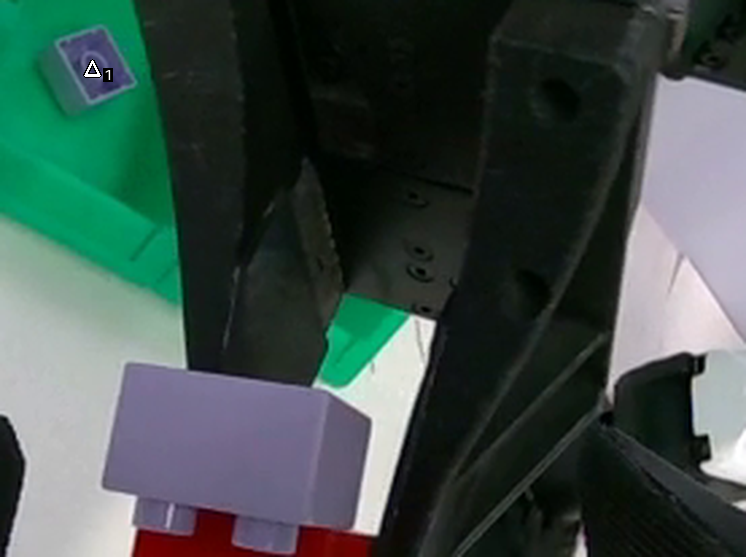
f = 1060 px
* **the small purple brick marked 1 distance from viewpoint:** 0.484 metres
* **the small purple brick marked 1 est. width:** 0.039 metres
